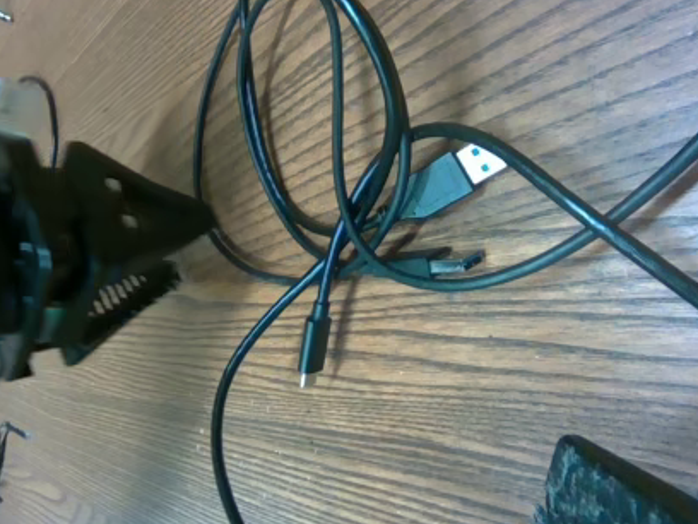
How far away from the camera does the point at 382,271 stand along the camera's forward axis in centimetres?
20.5

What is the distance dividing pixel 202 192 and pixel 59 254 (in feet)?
0.397

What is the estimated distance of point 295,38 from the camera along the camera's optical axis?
0.257m

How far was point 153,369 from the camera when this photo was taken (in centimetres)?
34.8

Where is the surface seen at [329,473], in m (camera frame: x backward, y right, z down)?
(-0.239, -0.009, 0.090)

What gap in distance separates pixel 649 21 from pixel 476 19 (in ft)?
0.177

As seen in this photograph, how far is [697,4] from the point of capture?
152 millimetres

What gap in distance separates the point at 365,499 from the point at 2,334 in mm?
163

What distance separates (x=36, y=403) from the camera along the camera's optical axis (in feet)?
1.684

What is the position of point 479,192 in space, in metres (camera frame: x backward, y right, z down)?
(-0.192, 0.043, -0.023)

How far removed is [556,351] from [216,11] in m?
0.251

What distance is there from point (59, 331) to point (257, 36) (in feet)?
0.563

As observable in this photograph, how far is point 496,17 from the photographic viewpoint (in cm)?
18.9

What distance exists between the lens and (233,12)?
28.7 centimetres

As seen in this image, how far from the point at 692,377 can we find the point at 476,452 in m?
0.069

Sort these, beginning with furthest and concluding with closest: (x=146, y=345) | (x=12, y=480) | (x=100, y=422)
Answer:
1. (x=12, y=480)
2. (x=100, y=422)
3. (x=146, y=345)

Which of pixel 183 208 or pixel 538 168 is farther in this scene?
pixel 183 208

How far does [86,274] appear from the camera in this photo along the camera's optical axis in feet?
0.690

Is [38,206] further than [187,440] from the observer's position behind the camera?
No

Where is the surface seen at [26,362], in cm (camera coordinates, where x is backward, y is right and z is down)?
(-23.5, -14.6, 4.6)

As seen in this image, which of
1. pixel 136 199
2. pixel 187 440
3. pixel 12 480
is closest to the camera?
pixel 136 199

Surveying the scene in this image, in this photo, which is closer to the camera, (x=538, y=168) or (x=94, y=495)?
(x=538, y=168)

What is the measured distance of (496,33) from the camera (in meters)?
0.189
